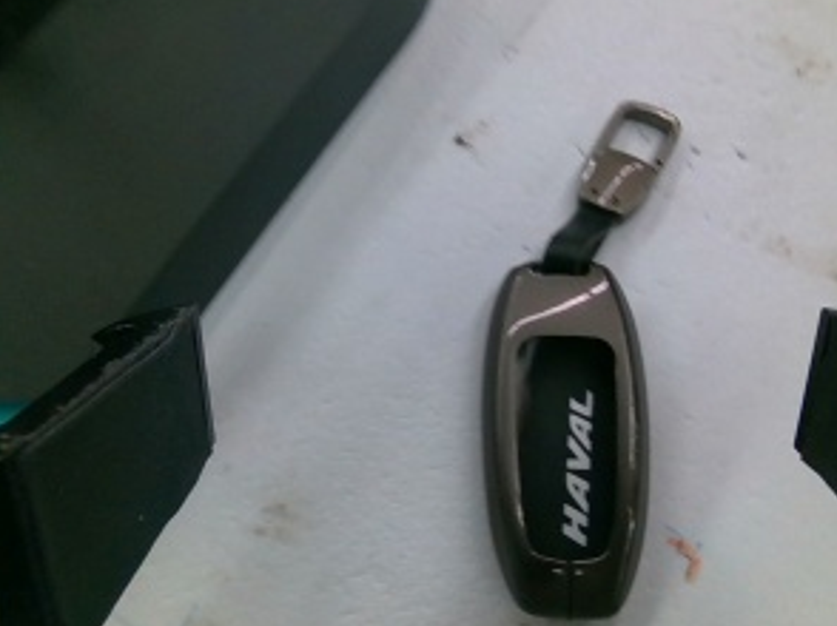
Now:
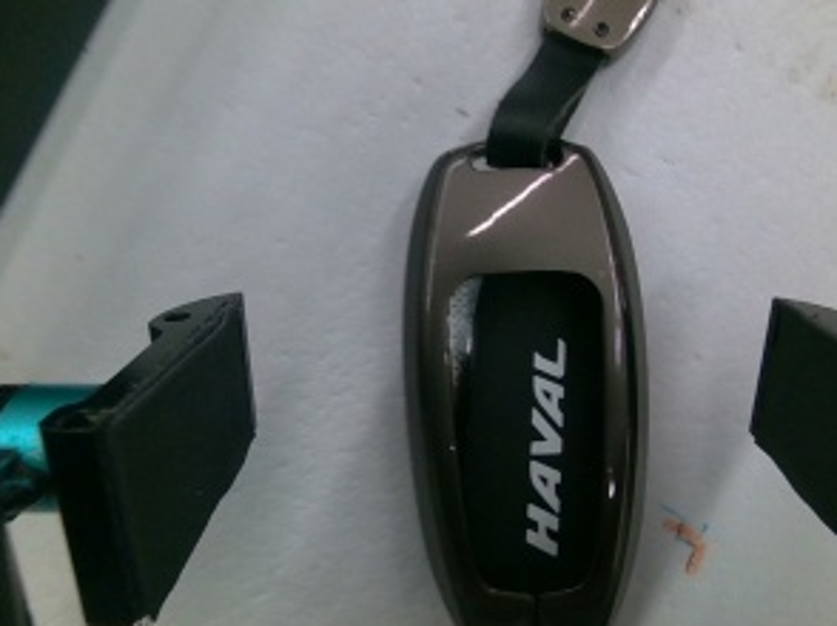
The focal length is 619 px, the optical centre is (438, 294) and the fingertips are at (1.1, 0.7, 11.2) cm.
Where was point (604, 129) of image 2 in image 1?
[620, 263]
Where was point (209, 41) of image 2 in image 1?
[366, 198]
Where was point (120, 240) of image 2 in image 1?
[293, 315]
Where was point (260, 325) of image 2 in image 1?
[381, 377]
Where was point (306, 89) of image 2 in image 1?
[424, 229]
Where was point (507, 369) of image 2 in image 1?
[551, 410]
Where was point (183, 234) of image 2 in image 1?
[335, 314]
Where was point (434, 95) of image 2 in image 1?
[506, 237]
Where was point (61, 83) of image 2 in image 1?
[271, 217]
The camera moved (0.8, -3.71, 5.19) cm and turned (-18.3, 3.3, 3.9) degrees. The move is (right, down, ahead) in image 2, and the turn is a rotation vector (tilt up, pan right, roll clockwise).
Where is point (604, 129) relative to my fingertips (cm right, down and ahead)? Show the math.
Match in image 1: (620, 263)
Lens distortion: small
Without the rotation = (620, 263) rotated by (18.3, -3.3, -3.9) degrees = (584, 44)
Parallax in y = 44 − 129 = -85 px
Pixels from centre = 44 − 294 = -250 px
Depth = (focal length × move down − pixels from centre × move ahead) ÷ parallax = (619 × (-3.71) − (-250) × 5.19) ÷ (-85) = (-2296.49 − (-1297.5)) ÷ (-85) = -998.99 ÷ (-85) = 11.8 cm
Right of the camera = (x − centre x) × depth ÷ focal length = (604 − 438) × 11.8 ÷ 619 = 3.2 cm
Down from the camera = (y − centre y) × depth ÷ focal length = (129 − 294) × 11.8 ÷ 619 = -3.1 cm
From the fingertips = (right, down, depth) − fingertips = (3.2, -3.1, 11.8) − (1.1, 0.7, 11.2) = (2.1, -3.8, 0.6) cm
Between the fingers? no
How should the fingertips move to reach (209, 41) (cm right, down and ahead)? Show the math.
Match in image 1: (366, 198)
Lens distortion: small
Without the rotation = (366, 198) rotated by (18.3, -3.3, -3.9) degrees = (305, -18)
Parallax in x = 305 − 209 = 96 px
Pixels from centre = 305 − 438 = -133 px
Depth = (focal length × move right − pixels from centre × move ahead) ÷ parallax = (619 × 0.8 − (-133) × 5.19) ÷ 96 = (495.2 − (-690.27)) ÷ 96 = 1185.47 ÷ 96 = 12.3 cm
Right of the camera = (x − centre x) × depth ÷ focal length = (209 − 438) × 12.3 ÷ 619 = -4.6 cm
Down from the camera = (y − centre y) × depth ÷ focal length = (41 − 294) × 12.3 ÷ 619 = -5.0 cm
From the fingertips = (right, down, depth) − fingertips = (-4.6, -5.0, 12.3) − (1.1, 0.7, 11.2) = (-5.7, -5.7, 1.1) cm
Between the fingers? no
